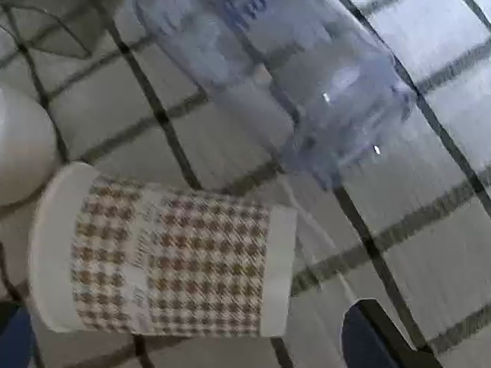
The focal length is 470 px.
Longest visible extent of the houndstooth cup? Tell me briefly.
Physically, the houndstooth cup is about 9.3 cm in length.
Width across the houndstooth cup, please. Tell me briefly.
The breadth of the houndstooth cup is about 5.6 cm.
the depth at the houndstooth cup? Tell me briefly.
In this image, the depth of the houndstooth cup is roughly 15.4 cm.
